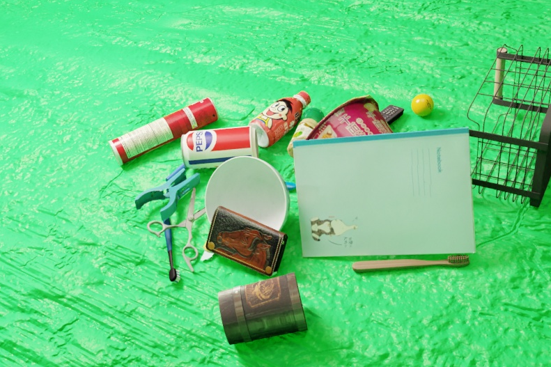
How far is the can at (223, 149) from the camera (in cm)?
115.4
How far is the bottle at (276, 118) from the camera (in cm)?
120.5
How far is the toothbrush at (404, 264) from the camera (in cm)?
92.6
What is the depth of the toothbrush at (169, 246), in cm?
104.1
